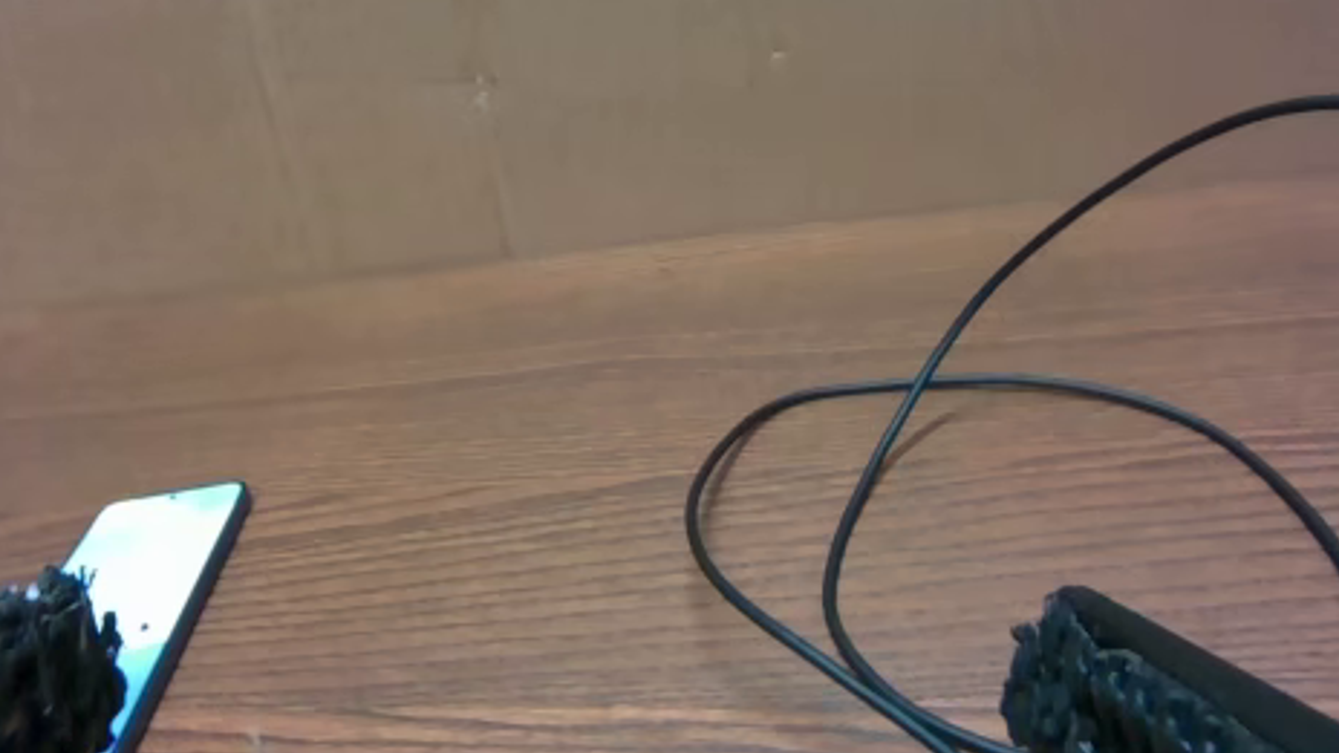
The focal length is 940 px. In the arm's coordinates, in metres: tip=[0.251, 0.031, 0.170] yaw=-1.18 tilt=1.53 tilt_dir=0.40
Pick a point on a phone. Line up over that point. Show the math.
Phone: pixel (151, 552)
Where the gripper would land: below the picture
Error right in the picture ≈ -0.225 m
Error up in the picture ≈ 0.243 m
Picture right, in the arm's axes = (cos(yaw), sin(yaw)) = (cos(-1.18), sin(-1.18)) = (0.381, -0.925)
Picture up, in the arm's axes = (-sin(yaw), cos(yaw)) = (0.925, 0.381)
Move = error right × picture right + error up × picture up = -0.225 × (0.381, -0.925) + 0.243 × (0.925, 0.381) = (0.139, 0.301) m
Target = tip + move = (0.251, 0.031) + (0.139, 0.301) = (0.390, 0.332) m
Distance to move = √(0.139² + 0.301²) = 0.332 m
Lined up before moving (within 0.02 m)? 0.332 ≥ 0.02, so no
